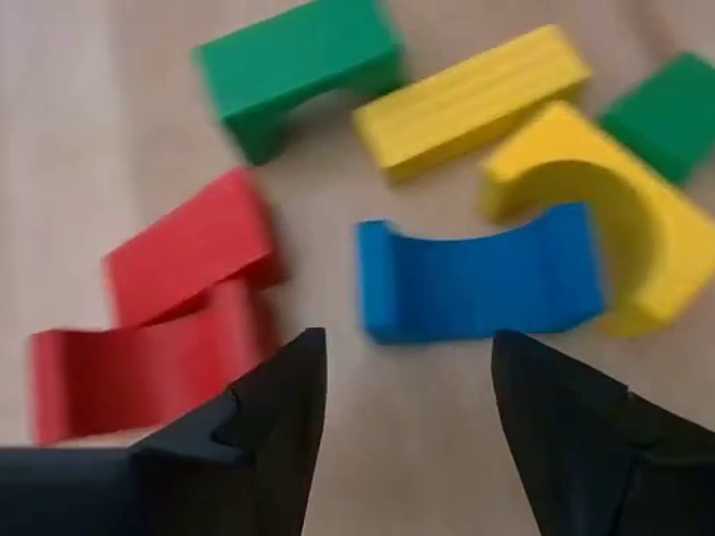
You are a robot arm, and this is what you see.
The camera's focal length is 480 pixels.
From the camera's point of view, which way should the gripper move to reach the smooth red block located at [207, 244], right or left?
left
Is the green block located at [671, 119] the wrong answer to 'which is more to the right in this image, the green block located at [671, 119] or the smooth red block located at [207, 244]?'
no
